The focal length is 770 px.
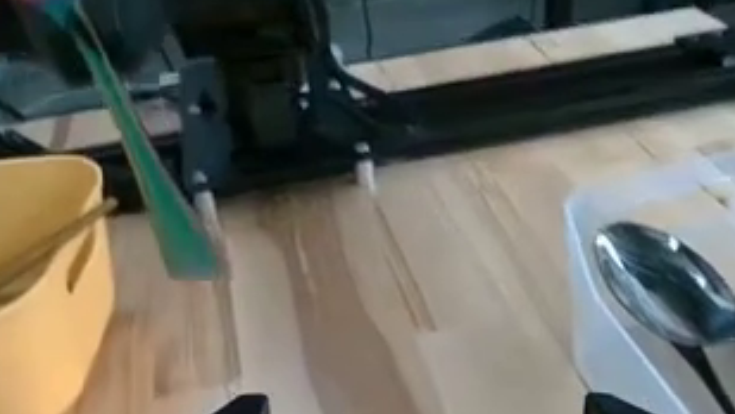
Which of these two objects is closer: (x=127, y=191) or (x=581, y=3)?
(x=127, y=191)

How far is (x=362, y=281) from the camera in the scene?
1.401ft

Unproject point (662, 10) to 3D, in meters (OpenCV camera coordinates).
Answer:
(1.167, -0.768, 3.148)

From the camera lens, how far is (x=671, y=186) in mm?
478

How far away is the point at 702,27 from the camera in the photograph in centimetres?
65.9

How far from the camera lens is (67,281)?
34.7cm

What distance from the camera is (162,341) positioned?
401mm

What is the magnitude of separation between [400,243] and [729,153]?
0.226 m

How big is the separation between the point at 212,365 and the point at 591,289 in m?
0.187

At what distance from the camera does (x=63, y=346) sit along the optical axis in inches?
13.47

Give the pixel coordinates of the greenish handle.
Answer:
[141, 134]

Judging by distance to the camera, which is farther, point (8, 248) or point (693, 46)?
point (693, 46)

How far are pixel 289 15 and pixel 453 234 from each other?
0.162 metres

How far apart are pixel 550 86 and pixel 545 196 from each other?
5.21 inches

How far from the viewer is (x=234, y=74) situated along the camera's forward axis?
1.629 feet

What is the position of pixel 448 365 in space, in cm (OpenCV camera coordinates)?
(3.9, 7.6, 36.5)

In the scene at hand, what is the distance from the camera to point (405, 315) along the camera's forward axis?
1.310 ft

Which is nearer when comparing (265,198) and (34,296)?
(34,296)
